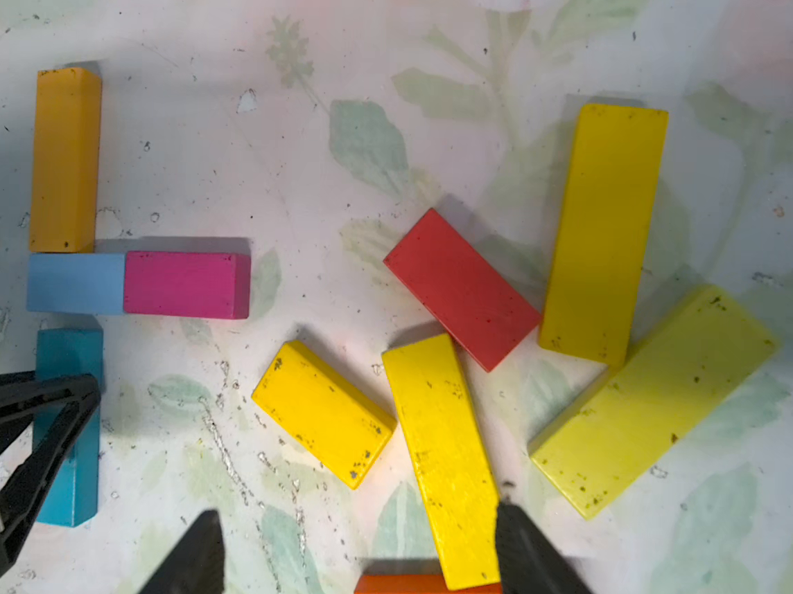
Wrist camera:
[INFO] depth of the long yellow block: 18.7 centimeters
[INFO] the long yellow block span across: 3.0 centimeters
